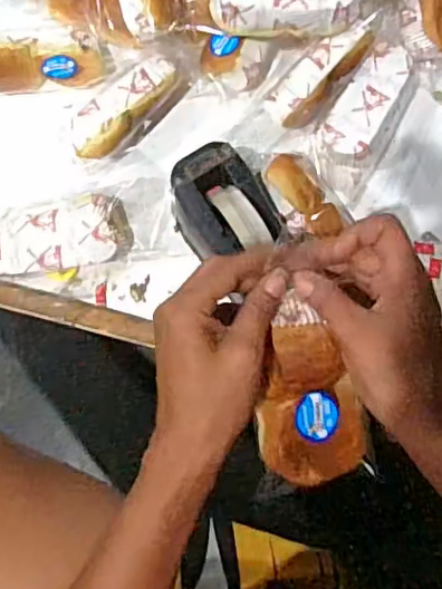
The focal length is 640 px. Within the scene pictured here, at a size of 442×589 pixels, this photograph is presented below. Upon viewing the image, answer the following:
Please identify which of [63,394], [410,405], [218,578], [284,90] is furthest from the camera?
[63,394]

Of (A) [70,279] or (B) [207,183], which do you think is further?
(A) [70,279]

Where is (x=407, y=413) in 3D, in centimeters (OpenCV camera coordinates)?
(10.8, 6.6, 39.1)

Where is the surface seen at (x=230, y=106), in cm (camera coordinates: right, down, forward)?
(1.0, -20.6, 67.5)

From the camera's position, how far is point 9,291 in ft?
2.195

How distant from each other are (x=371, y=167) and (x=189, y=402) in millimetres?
368

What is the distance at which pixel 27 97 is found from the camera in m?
0.703

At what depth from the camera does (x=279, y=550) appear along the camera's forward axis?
577mm

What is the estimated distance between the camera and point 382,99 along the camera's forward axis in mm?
632

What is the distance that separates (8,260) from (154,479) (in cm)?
32.6

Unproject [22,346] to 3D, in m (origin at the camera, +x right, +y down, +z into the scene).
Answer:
(-0.284, 0.069, 0.935)

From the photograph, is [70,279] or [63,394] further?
[63,394]

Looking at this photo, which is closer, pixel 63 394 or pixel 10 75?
pixel 10 75

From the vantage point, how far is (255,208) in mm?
549

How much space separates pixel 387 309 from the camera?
396 millimetres

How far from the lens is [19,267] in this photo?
25.18 inches

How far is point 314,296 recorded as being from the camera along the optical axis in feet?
1.356

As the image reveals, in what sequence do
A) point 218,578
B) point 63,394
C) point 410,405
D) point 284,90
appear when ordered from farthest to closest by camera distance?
point 63,394
point 284,90
point 218,578
point 410,405

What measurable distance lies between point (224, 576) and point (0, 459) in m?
0.204

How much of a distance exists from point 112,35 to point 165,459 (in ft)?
1.603

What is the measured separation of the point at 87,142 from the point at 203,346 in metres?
0.325

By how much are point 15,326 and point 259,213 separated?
0.510m

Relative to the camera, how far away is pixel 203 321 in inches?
15.50
